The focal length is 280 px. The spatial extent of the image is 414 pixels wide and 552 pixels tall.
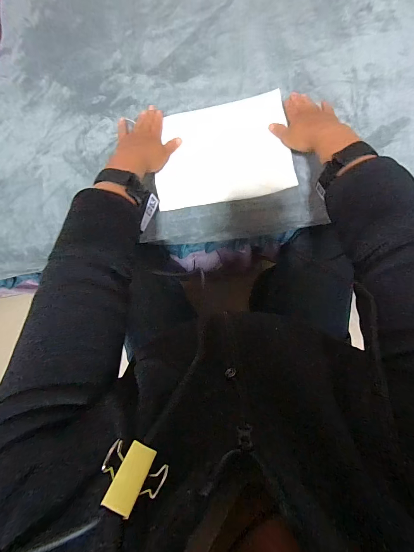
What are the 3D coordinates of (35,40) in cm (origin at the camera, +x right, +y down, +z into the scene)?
(-34.0, -46.8, 55.0)

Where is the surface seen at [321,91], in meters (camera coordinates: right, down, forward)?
(0.200, -0.323, 0.485)

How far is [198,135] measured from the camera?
49.4cm

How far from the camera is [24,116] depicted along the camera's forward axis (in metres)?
0.52

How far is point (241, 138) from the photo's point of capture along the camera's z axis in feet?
1.59

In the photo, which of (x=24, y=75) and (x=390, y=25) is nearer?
(x=390, y=25)

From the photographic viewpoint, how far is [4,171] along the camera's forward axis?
1.670 ft

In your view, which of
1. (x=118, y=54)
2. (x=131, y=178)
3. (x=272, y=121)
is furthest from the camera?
(x=118, y=54)

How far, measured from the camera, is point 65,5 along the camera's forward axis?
0.55m

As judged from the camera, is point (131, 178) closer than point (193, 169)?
Yes

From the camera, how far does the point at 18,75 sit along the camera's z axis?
54.1cm

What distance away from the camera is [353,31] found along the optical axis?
19.30 inches

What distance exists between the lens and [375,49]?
484 millimetres

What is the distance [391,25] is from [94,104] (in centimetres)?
54.9

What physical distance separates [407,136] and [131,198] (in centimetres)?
45.7

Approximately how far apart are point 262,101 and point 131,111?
0.24m

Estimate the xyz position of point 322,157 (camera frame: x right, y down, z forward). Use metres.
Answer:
(0.160, -0.165, 0.386)

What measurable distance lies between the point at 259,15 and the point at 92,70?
327mm

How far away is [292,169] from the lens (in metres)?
0.46

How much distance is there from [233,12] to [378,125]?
13.41 inches

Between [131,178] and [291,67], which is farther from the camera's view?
[291,67]

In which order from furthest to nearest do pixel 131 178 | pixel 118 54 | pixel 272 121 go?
pixel 118 54, pixel 272 121, pixel 131 178

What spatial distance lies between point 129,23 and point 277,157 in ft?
1.30
